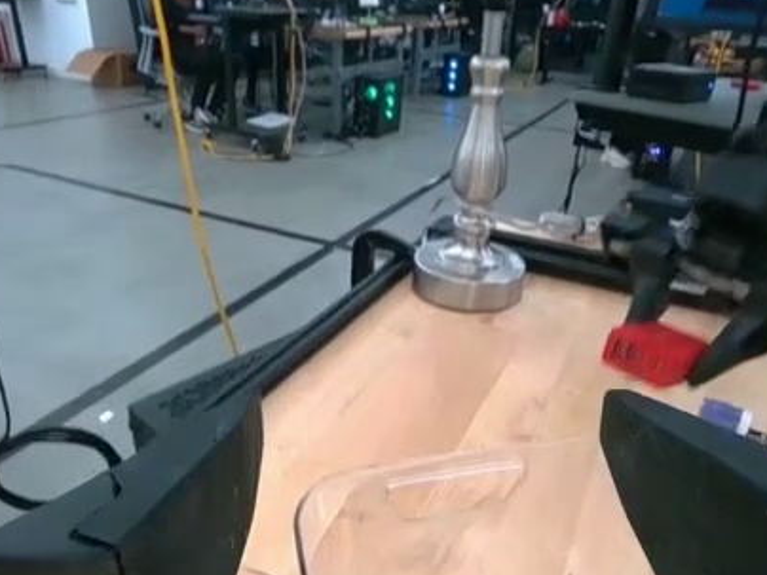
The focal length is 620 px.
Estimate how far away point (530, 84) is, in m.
6.425
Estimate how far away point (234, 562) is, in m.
0.092
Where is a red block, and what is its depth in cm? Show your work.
Location: (654, 352)
Opposite edges: (610, 336), (689, 367)
Size in pixels = √((689 − 610)² + (367 − 336)²) = 85 px
True size ≈ 5.1 cm
Depth = focal length × true size ÷ size in pixels = 620 × 5.1 ÷ 85 = 37.2 cm
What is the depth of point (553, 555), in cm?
37.3
